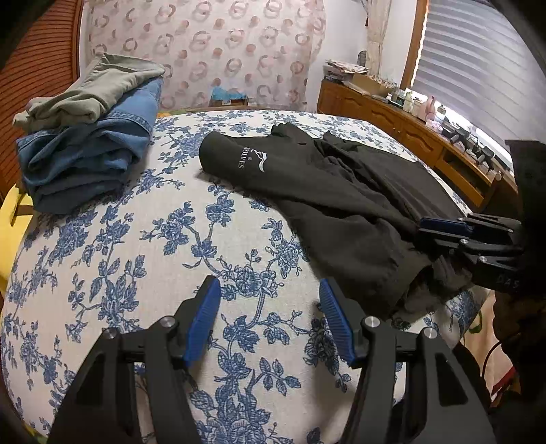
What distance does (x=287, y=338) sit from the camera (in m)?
0.109

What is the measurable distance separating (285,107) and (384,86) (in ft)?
3.406

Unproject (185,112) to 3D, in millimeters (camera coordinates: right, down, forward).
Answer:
(-550, -732, 1122)

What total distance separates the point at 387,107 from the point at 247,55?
4.329ft

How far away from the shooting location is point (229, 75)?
1.572 meters

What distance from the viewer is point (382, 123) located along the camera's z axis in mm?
1312

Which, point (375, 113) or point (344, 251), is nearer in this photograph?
point (344, 251)

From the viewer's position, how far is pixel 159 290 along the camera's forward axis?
0.117m

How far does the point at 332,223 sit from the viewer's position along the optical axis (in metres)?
0.157

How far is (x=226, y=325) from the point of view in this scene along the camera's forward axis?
0.110m

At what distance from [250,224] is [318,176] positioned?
7.7cm

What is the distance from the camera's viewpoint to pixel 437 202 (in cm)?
23.2

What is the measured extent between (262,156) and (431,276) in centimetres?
18.4

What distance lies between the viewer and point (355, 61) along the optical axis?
5.576 ft

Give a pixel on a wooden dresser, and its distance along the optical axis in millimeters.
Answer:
(426, 143), 1008 millimeters

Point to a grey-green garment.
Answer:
(85, 102)

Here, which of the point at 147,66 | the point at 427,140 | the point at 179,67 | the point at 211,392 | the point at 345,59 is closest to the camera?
the point at 211,392

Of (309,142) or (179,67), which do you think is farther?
(179,67)

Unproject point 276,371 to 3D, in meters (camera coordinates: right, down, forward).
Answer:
(0.003, 0.079, 0.095)
